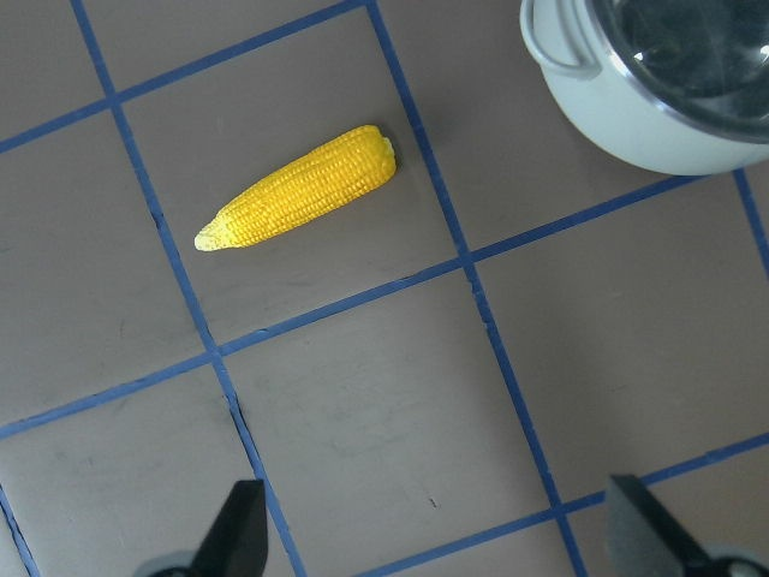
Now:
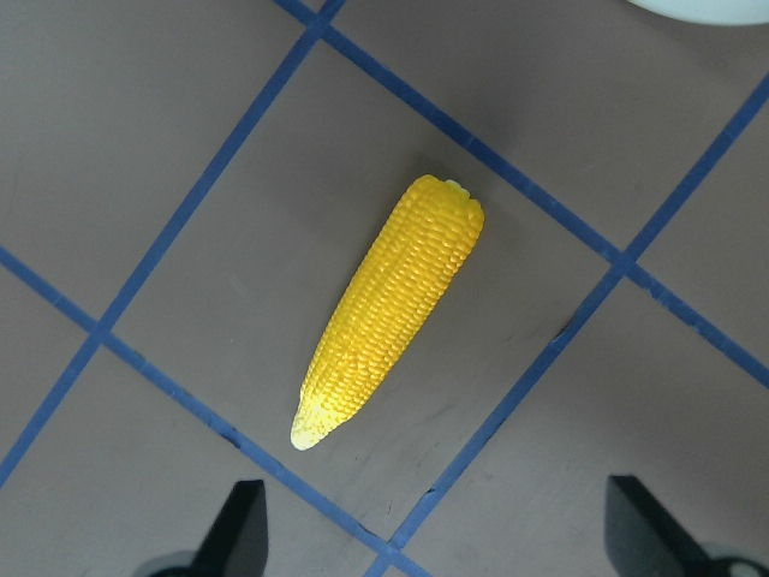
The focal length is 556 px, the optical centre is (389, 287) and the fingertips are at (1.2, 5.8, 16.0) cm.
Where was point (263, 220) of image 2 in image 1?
[261, 94]
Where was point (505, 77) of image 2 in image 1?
[462, 101]
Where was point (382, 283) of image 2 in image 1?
[307, 171]
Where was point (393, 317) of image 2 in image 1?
[301, 195]
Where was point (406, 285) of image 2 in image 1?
[321, 181]
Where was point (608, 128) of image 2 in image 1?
[505, 170]
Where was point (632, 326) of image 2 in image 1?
[449, 301]
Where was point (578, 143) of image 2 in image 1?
[482, 169]
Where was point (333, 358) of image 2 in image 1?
[250, 199]
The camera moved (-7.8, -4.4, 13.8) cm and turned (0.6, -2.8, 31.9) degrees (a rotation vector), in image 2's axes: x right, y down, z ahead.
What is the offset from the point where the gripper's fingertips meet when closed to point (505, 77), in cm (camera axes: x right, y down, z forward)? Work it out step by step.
Same point in image 1: (462, 101)
Lens distortion: small
Corrected for the turn = (462, 101) rotated by (-0.6, 2.8, -31.9) degrees = (380, 89)
Parallax in x = 380 - 505 = -125 px
Pixels from centre = 380 - 389 = -9 px
Depth = (focal length · move right - pixels from centre · move ahead) / parallax = (556 · (-7.8) - (-9) · 13.8) / (-125) = (-4336.8 - (-124.2)) / (-125) = -4212.6 / (-125) = 33.7 cm
Right of the camera = (x - centre x) · depth / focal length = (505 - 389) · 33.7 / 556 = 7.0 cm
Down from the camera = (y - centre y) · depth / focal length = (77 - 287) · 33.7 / 556 = -12.7 cm
Offset = (right, down, depth) - fingertips = (7.0, -12.7, 33.7) - (1.2, 5.8, 16.0) = (5.8, -18.5, 17.7) cm
If I closed now, would that point be between the fingertips? no
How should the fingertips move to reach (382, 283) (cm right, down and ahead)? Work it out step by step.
Same point in image 1: (307, 171)
Lens distortion: small
Corrected for the turn = (307, 171) rotated by (-0.6, 2.8, -31.9) degrees = (287, 231)
Parallax in x = 287 - 382 = -95 px
Pixels from centre = 287 - 389 = -102 px
Depth = (focal length · move right - pixels from centre · move ahead) / parallax = (556 · (-7.8) - (-102) · 13.8) / (-95) = (-4336.8 - (-1407.6)) / (-95) = -2929.2 / (-95) = 30.8 cm
Right of the camera = (x - centre x) · depth / focal length = (382 - 389) · 30.8 / 556 = -0.4 cm
Down from the camera = (y - centre y) · depth / focal length = (283 - 287) · 30.8 / 556 = -0.2 cm
Offset = (right, down, depth) - fingertips = (-0.4, -0.2, 30.8) - (1.2, 5.8, 16.0) = (-1.6, -6.0, 14.8) cm
If I closed now, would that point be between the fingertips? no
